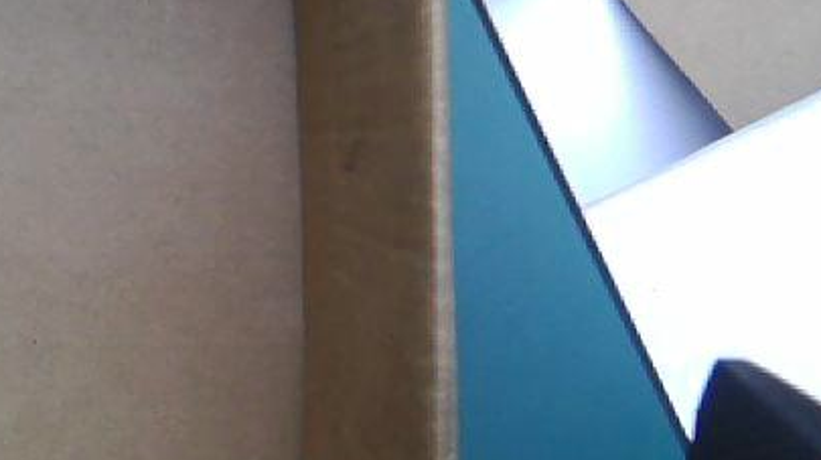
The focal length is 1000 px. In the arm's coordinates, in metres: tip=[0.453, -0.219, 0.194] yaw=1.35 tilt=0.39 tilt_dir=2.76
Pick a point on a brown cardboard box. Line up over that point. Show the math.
Brown cardboard box: pixel (45, 45)
Going straight down, the gripper lands at: (264, 317)
Gap right in the picture: about -0.053 m
Gap up in the picture: about 0.063 m
Picture right, in the arm's axes = (cos(yaw), sin(yaw)) = (cos(1.35), sin(1.35)) = (0.219, 0.976)
Picture up, in the arm's axes = (-sin(yaw), cos(yaw)) = (-0.976, 0.219)
Move = gap right * picture right + gap up * picture up = -0.053 * (0.219, 0.976) + 0.063 * (-0.976, 0.219) = (-0.073, -0.038) m
Target = tip + move = (0.453, -0.219) + (-0.073, -0.038) = (0.380, -0.257) m
Distance to move = sqrt((-0.073)^2 + (-0.038)^2) = 0.082 m
Lined up before the move (within 0.02 m)? 0.082 >= 0.02, so no
